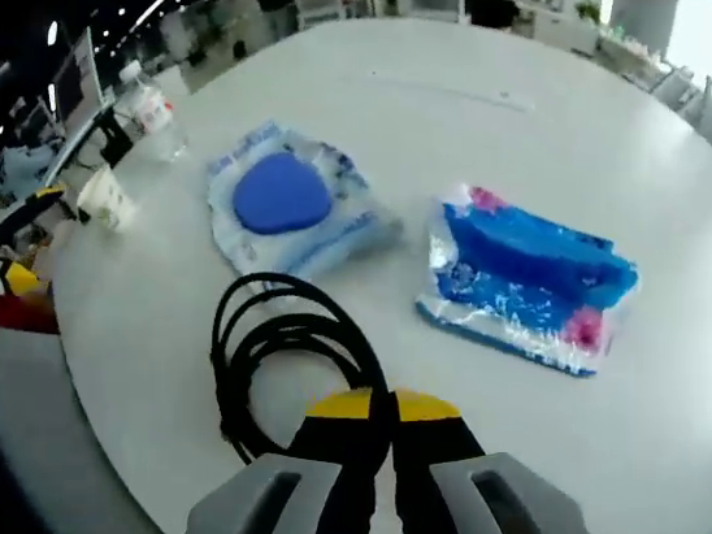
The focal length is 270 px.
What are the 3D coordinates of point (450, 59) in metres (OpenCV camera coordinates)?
(0.157, -0.376, 0.369)

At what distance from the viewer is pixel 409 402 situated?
9.1 cm

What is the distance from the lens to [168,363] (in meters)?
0.171

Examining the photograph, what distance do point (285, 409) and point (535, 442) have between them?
5.93 inches

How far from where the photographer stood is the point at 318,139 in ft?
0.889

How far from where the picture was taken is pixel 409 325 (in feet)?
0.526

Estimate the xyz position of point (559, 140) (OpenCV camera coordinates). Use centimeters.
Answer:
(22.8, -14.8, 22.7)

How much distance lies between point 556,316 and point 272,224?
8.22 inches

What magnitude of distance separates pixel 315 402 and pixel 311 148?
0.719 feet

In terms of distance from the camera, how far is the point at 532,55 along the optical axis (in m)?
0.394

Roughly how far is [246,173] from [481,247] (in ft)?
0.744

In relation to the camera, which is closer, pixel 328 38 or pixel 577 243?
pixel 577 243

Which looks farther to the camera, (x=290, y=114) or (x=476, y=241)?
(x=290, y=114)

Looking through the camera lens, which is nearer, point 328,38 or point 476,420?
point 476,420

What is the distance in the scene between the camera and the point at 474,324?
0.146 m

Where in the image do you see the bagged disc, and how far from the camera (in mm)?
[287, 200], 212 mm

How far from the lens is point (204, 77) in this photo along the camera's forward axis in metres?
3.048

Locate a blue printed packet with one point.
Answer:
[530,282]

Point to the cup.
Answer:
[103, 198]

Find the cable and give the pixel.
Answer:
[281,354]

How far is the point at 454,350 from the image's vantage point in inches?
5.83
